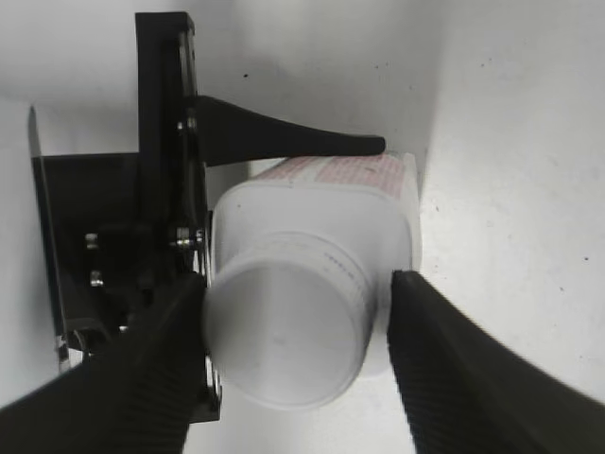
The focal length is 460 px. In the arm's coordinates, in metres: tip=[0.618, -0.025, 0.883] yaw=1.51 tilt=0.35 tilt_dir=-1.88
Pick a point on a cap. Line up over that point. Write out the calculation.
Cap: pixel (288, 326)
Where the gripper would land: (300, 306)
Gap right in the picture ≈ 0.006 m, after correcting for the viewing angle (in raw pixels, the point is left of the landing spot)
Gap up in the picture ≈ 0.011 m, after correcting for the viewing angle (in raw pixels, the point is below the landing spot)
Picture right, in the arm's axes = (cos(yaw), sin(yaw)) = (cos(1.51), sin(1.51)) = (0.061, 0.998)
Picture up, in the arm's axes = (-sin(yaw), cos(yaw)) = (-0.998, 0.061)
Move = gap right × picture right + gap up × picture up = 0.006 × (0.061, 0.998) + 0.011 × (-0.998, 0.061) = (-0.011, 0.007) m
New position = tip + move = (0.618, -0.025) + (-0.011, 0.007) = (0.607, -0.018) m
Length of the move = √((-0.011)² + 0.007²) = 0.013 m
Lined up before moving (within 0.02 m)? 0.013 < 0.02, so yes
